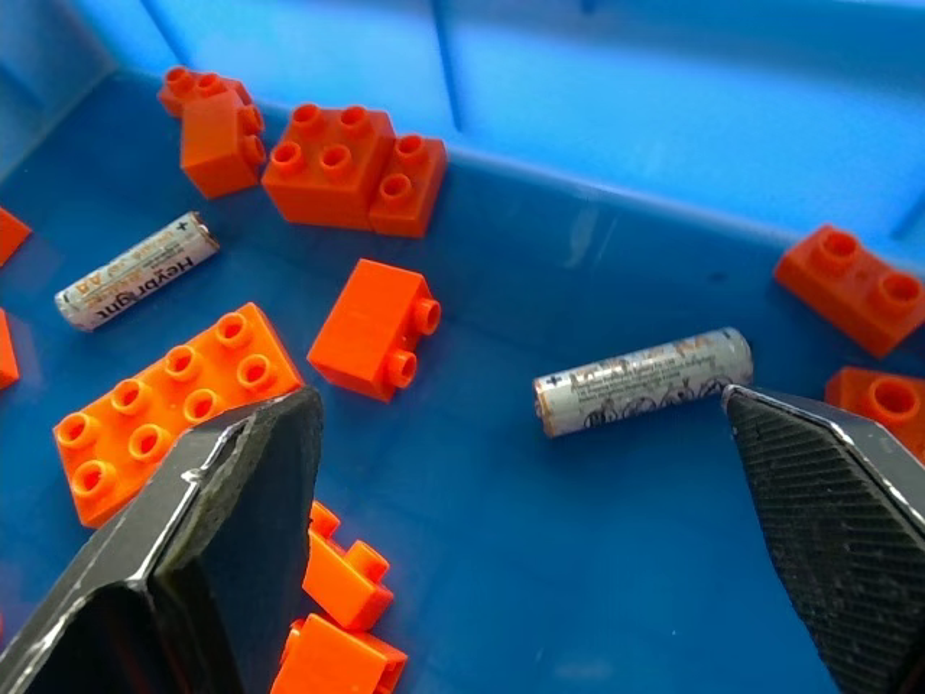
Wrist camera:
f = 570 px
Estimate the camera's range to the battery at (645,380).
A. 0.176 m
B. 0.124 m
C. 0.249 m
B. 0.124 m

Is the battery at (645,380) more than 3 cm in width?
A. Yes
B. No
B. No

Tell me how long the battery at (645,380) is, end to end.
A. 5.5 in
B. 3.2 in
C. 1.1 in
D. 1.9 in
D. 1.9 in

